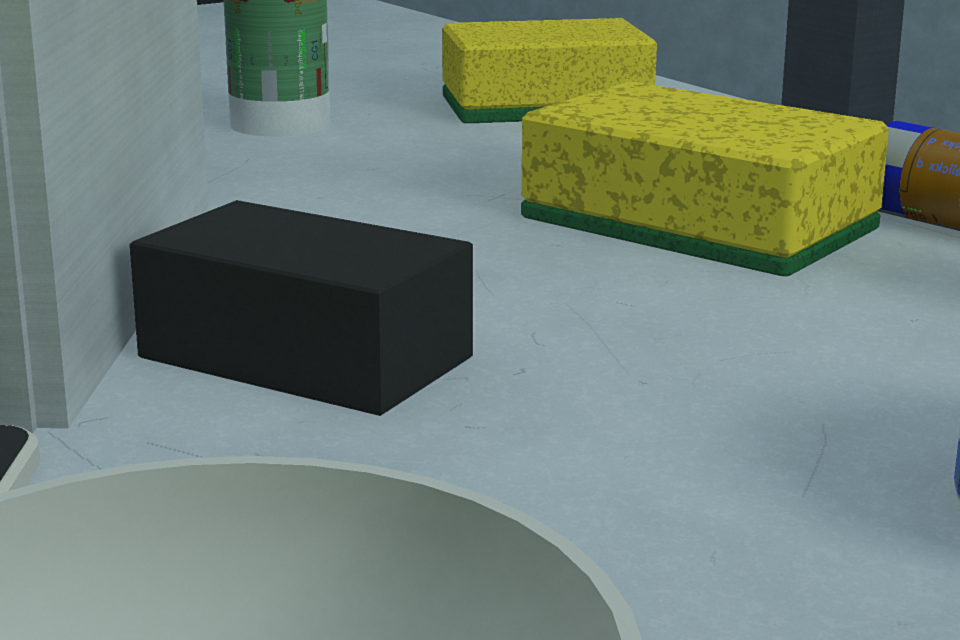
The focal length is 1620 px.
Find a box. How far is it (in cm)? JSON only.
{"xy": [304, 303], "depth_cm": 41.4}
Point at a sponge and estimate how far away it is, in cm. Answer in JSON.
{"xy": [538, 64], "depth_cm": 70.3}
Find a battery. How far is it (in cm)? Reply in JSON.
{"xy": [922, 174], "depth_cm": 55.4}
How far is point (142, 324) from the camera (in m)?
0.445
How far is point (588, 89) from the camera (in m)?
0.711
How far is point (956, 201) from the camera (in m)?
0.547
